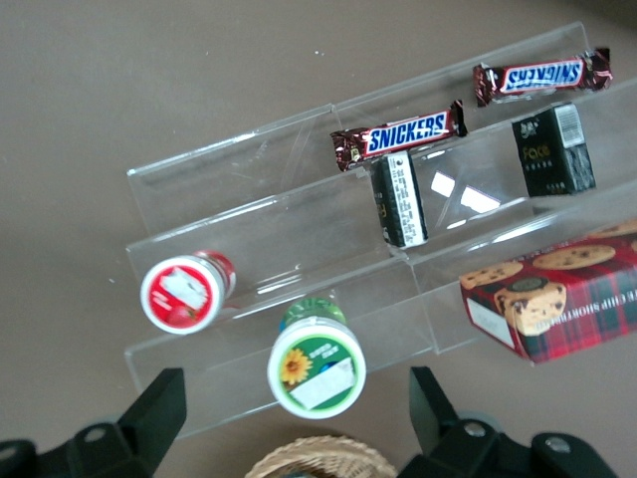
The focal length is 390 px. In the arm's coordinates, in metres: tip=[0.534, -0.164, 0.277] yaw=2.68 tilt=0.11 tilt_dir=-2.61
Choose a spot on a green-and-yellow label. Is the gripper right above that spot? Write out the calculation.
Green-and-yellow label: pixel (316, 363)
Going straight down, the gripper lands at: (299, 332)
Gap right in the image ≈ 0.009 m
Gap up in the image ≈ -0.018 m
Image right, in the arm's axes = (cos(yaw), sin(yaw)) = (cos(2.68), sin(2.68)) = (-0.895, 0.445)
Image up, in the arm's axes = (-sin(yaw), cos(yaw)) = (-0.445, -0.895)
Move = gap right × image right + gap up × image up = 0.009 × (-0.895, 0.445) + (-0.018) × (-0.445, -0.895) = (0.000, 0.020) m
Goal = tip + move = (0.534, -0.164) + (0.000, 0.020) = (0.534, -0.144) m
Length of the move = √(0.000² + 0.020²) = 0.02000 m
Lined up (within 0.02 m)? 0.02000 ≥ 0.02, so no
